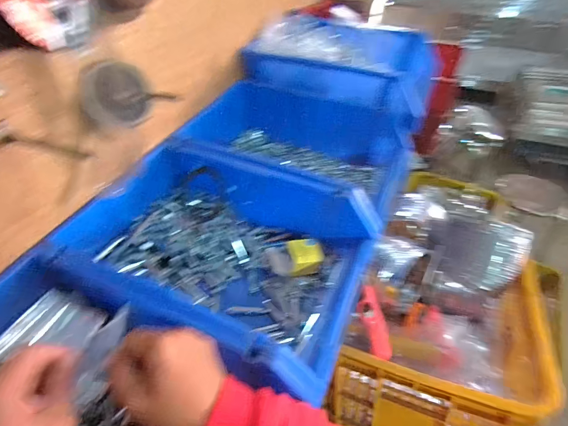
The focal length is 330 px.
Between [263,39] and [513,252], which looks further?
[263,39]

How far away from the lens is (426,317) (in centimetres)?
69.2

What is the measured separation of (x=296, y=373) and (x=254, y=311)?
204 millimetres

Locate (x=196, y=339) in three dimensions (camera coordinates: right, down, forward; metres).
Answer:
(-0.090, 0.130, 0.327)

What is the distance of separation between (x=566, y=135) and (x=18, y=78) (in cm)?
258.8

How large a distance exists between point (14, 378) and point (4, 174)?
0.908ft

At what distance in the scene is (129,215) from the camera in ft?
1.900

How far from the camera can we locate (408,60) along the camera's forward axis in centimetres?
88.7

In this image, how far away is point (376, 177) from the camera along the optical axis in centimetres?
78.3

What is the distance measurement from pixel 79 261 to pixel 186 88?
0.385 metres

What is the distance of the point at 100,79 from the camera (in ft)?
1.470

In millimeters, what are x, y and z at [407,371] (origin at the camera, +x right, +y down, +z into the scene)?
(194, 250, 511)

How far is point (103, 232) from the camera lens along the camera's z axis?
54.0 centimetres

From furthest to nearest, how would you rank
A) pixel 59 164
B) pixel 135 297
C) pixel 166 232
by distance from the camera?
pixel 166 232
pixel 135 297
pixel 59 164

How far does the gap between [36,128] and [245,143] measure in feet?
1.554

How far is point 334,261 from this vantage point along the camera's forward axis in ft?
1.976

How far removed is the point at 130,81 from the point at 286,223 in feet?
1.178

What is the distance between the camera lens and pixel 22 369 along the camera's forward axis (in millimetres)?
258

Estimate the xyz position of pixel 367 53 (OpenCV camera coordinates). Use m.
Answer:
(0.218, -0.415, 0.867)

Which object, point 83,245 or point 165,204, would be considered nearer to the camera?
point 83,245

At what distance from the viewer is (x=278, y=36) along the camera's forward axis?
0.836 meters

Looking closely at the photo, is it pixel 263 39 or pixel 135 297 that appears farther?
pixel 263 39

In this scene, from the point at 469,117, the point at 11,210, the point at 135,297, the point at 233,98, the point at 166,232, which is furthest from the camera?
the point at 469,117
